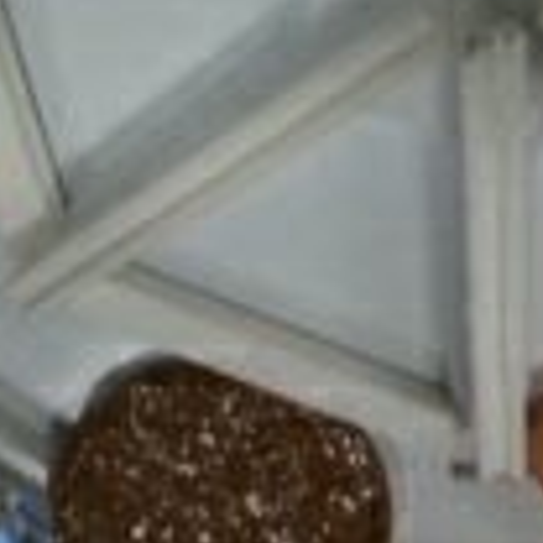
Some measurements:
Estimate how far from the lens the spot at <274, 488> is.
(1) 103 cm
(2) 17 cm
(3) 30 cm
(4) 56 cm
(2)
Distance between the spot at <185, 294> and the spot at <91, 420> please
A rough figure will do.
4 cm
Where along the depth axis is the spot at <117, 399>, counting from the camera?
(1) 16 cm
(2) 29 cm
(1)
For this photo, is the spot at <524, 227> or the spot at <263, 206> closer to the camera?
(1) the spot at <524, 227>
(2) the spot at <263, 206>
(1)
